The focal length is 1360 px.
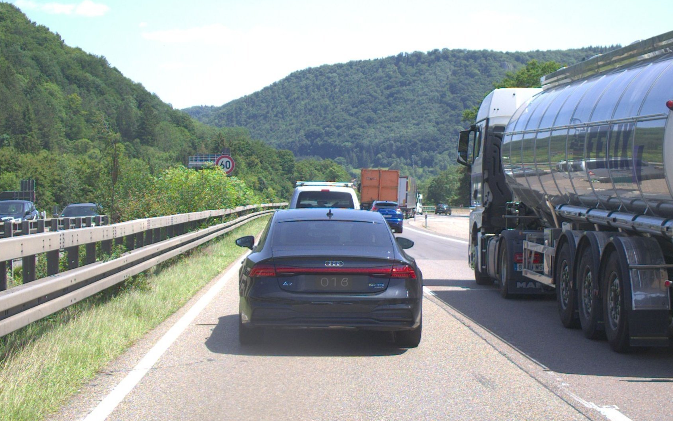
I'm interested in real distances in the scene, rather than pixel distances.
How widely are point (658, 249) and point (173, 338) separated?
5029 mm

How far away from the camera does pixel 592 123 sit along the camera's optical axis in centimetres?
1616

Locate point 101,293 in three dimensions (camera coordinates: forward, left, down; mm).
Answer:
(14783, 2562, 893)

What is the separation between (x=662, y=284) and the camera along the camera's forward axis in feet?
42.3

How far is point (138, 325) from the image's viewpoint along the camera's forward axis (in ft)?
47.2

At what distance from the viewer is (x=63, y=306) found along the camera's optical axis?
40.8ft

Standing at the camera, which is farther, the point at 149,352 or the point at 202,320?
the point at 202,320

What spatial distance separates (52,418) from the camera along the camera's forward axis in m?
9.09

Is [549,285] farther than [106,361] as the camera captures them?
Yes

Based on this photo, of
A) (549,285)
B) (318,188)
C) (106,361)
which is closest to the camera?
(106,361)

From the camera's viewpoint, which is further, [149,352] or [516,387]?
[149,352]

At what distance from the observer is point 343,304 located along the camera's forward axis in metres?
12.5

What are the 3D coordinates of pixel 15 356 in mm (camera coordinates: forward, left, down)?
(11256, 2663, 1205)

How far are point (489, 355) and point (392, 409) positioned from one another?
3548 millimetres

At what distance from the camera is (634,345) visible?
43.8 feet

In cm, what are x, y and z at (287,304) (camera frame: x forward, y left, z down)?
(1272, 46, 87)

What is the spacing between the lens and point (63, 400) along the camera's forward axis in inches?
388

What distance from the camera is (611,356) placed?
13235 millimetres

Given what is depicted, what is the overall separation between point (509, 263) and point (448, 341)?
773 centimetres

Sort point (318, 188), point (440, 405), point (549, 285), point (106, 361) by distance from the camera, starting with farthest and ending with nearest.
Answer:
1. point (318, 188)
2. point (549, 285)
3. point (106, 361)
4. point (440, 405)

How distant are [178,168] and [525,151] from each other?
21850mm

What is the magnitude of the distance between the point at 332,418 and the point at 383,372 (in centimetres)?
254

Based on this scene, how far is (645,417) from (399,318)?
3417mm
